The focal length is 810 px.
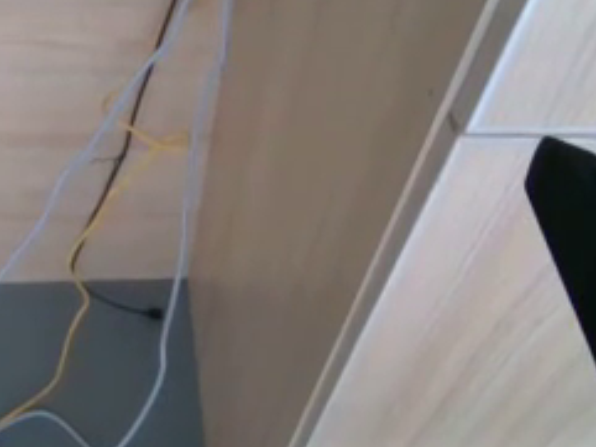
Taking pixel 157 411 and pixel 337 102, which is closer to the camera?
pixel 337 102

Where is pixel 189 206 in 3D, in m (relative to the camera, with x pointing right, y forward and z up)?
(-0.153, 1.154, 0.022)

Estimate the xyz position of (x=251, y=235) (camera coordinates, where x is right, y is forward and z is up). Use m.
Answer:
(-0.048, 0.825, -0.014)

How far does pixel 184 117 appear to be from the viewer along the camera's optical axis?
102.0 cm

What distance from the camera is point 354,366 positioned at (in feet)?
1.888

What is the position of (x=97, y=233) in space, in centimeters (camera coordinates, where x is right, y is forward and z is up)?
(-28.8, 116.5, -1.7)

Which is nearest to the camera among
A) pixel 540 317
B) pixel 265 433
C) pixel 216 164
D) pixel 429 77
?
pixel 429 77

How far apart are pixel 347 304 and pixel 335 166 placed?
94 mm

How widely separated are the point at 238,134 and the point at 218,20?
0.468ft

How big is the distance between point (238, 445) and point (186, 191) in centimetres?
37.5

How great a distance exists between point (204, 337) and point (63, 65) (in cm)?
40.6

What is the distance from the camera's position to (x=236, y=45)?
86.6cm

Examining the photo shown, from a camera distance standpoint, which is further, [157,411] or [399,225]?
[157,411]

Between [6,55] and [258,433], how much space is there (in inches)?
19.72

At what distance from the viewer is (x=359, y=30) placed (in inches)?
20.74

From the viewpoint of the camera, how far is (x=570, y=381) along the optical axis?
64.5cm

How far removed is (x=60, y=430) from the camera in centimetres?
110.1

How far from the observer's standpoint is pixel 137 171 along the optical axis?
1.082 metres

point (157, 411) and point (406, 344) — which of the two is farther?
point (157, 411)

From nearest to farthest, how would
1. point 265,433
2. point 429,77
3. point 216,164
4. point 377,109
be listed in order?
point 429,77, point 377,109, point 265,433, point 216,164

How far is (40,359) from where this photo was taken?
45.45 inches

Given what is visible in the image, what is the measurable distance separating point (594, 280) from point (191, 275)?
3.609 feet

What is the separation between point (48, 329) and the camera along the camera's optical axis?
118.2 cm
